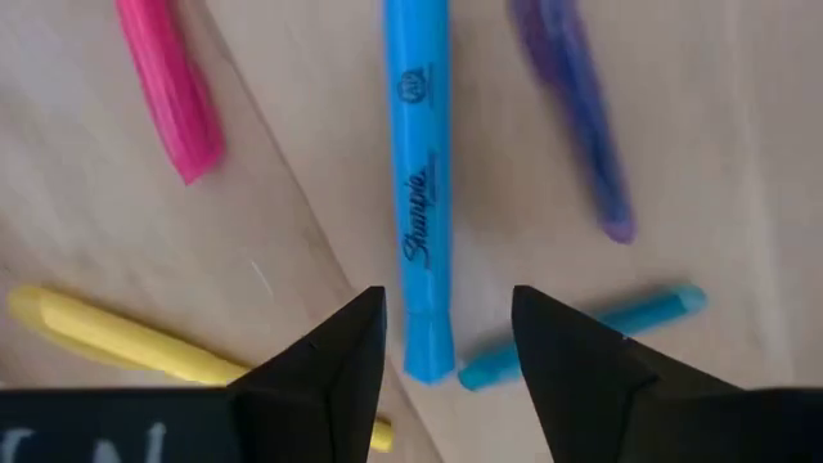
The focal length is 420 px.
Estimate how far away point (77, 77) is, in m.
0.123
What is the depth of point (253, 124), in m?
0.128
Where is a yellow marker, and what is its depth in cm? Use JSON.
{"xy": [86, 329], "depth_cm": 14.0}
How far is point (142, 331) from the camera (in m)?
0.145
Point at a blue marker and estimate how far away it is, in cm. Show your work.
Pixel: (427, 328)
Opposite edges: (395, 192), (450, 190)
Size in the image = sqrt((450 - 395)**2 + (192 - 190)**2) = 55 px
Physical size ~ 1.6 cm
Depth = focal length * physical size / size in the image = 420 * 1.6 / 55 = 12.2 cm
